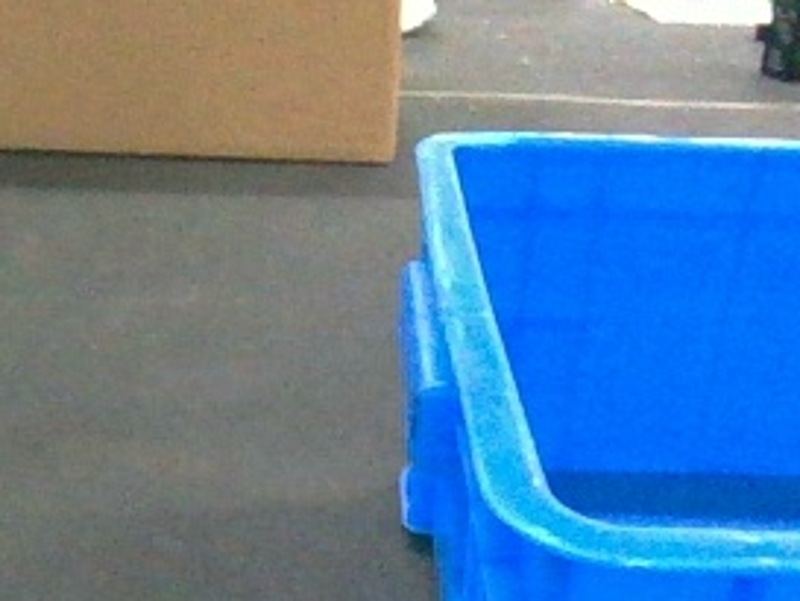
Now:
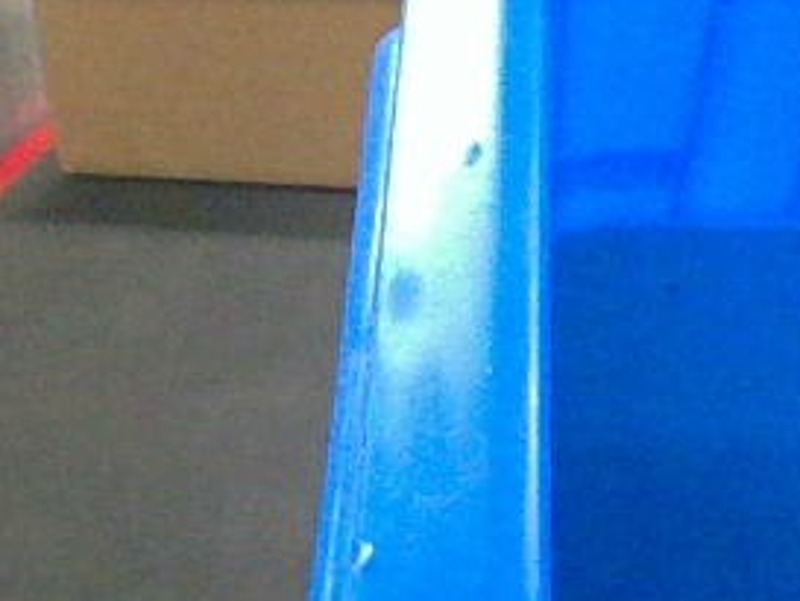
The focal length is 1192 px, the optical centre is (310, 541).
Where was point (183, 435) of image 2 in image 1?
[90, 329]
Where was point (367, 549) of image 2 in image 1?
moved
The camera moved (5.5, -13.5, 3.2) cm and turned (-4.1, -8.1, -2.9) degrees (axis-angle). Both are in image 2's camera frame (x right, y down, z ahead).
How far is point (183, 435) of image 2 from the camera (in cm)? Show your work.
Same point in image 1: (90, 329)
Lens distortion: small
With the camera's turn undone = (90, 329) rotated by (4.1, 8.1, 2.9) degrees = (272, 237)
Parallax in y = 237 - 435 = -198 px
Pixels from centre = 237 - 541 = -304 px
Depth = (focal length * move down - pixels from centre * move ahead) / parallax = (1192 * (-13.5) - (-304) * 3.2) / (-198) = (-16092 - (-972.8)) / (-198) = -15119.2 / (-198) = 76.4 cm
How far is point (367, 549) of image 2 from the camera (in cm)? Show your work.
Same point in image 1: it moved, so can't triangulate
Estimated depth: about 8.7 cm
